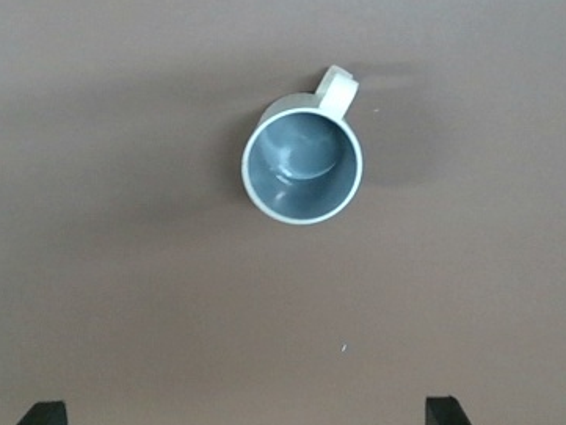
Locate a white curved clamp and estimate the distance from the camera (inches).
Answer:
Not in the image
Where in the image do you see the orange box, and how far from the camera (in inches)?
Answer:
Not in frame
